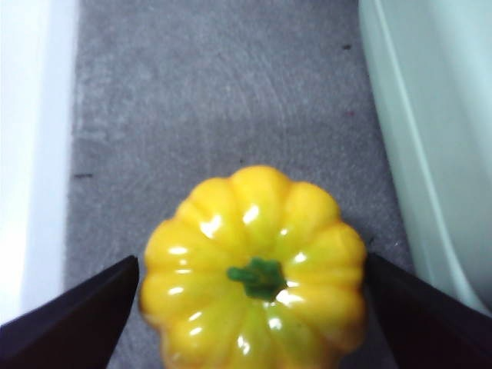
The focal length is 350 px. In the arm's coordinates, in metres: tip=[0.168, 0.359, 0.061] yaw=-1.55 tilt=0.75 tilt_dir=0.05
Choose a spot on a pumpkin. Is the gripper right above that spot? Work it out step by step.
Pumpkin: at (254, 269)
Where the gripper would land: (254, 266)
Error right in the image ≈ 0.000 m
Error up in the image ≈ -0.004 m
Image right, in the arm's axes = (cos(yaw), sin(yaw)) = (cos(-1.55), sin(-1.55)) = (0.021, -1.000)
Image up, in the arm's axes = (-sin(yaw), cos(yaw)) = (1.000, 0.021)
Move = error right × image right + error up × image up = 0.000 × (0.021, -1.000) + (-0.004) × (1.000, 0.021) = (-0.004, 0.000) m
Goal = tip + move = (0.168, 0.359) + (-0.004, 0.000) = (0.164, 0.359) m
Length of the move = √((-0.004)² + 0.000²) = 0.004 m
Lined up (within 0.02 m)? 0.004 < 0.02, so yes
